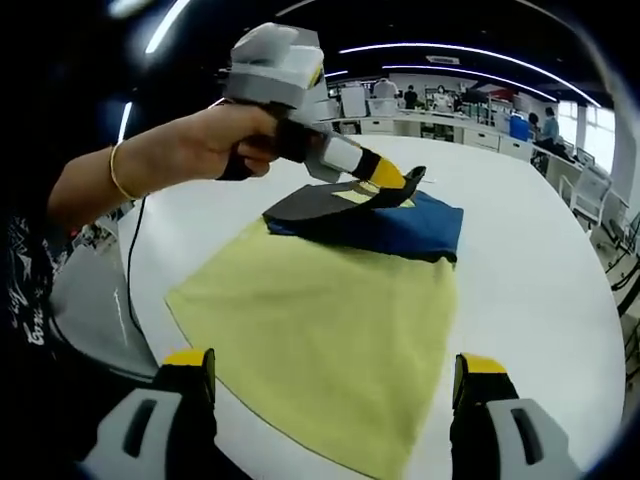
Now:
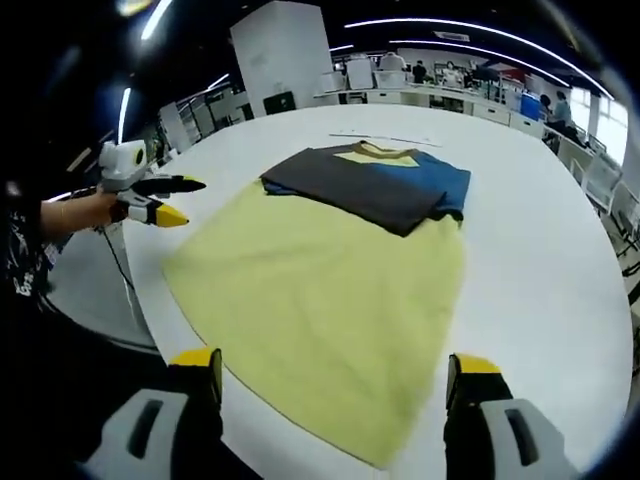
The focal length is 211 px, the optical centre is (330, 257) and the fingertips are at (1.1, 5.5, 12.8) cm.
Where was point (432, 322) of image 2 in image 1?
[429, 355]
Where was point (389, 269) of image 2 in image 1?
[390, 308]
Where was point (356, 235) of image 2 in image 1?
[357, 274]
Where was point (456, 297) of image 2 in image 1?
[451, 331]
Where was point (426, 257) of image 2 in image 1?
[424, 295]
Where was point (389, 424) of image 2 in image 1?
[392, 443]
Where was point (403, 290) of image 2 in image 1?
[403, 327]
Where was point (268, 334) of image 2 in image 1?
[277, 368]
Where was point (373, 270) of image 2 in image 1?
[375, 309]
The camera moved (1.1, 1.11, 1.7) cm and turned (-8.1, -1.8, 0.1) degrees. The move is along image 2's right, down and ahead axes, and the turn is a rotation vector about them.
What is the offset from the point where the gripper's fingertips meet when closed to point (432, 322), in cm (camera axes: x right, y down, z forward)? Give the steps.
Match in image 1: (429, 355)
Lens distortion: too large to triangulate
Depth by eye ≈ 14.2 cm
Right of the camera ≈ 7.8 cm
Down from the camera ≈ 5.0 cm
Offset = (right, down, depth) - fingertips = (7.8, 5.0, 14.2) - (1.1, 5.5, 12.8) = (6.7, -0.5, 1.4) cm
Would closing now pinch that exact spot? no
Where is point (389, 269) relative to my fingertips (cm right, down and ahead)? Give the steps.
Match in image 1: (390, 308)
Lens distortion: small
Corrected for the turn = (390, 308) rotated by (8.1, 1.8, -0.1) degrees = (396, 277)
Parallax in y = 277 - 269 = 8 px, too small to triangulate
Depth by eye ≈ 18.2 cm
Right of the camera = (x - centre x) * depth / focal length = (389 - 330) * 18.2 / 211 = 5.1 cm
Down from the camera = (y - centre y) * depth / focal length = (269 - 257) * 18.2 / 211 = 1.0 cm
Offset = (right, down, depth) - fingertips = (5.1, 1.0, 18.2) - (1.1, 5.5, 12.8) = (4.0, -4.5, 5.4) cm
Would closing now pinch that exact spot? no
